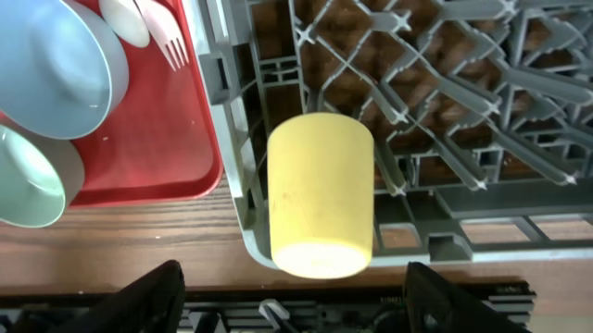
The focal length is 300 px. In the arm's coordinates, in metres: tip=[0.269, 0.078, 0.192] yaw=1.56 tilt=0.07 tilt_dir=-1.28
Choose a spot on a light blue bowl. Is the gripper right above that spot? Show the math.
Light blue bowl: at (65, 74)
Spot straight below the gripper: (304, 161)
Offset right in the image ≈ -0.230 m
Offset up in the image ≈ 0.028 m
Image right, in the arm's axes = (cos(yaw), sin(yaw)) = (cos(1.56), sin(1.56)) = (0.011, 1.000)
Image up, in the arm's axes = (-sin(yaw), cos(yaw)) = (-1.000, 0.011)
Move = offset right × image right + offset up × image up = -0.230 × (0.011, 1.000) + 0.028 × (-1.000, 0.011) = (-0.031, -0.230) m
New position = tip + move = (0.269, 0.078) + (-0.031, -0.230) = (0.238, -0.152) m
Length of the move = √((-0.031)² + (-0.230)²) = 0.232 m
Lined up (within 0.02 m)? 0.232 ≥ 0.02, so no
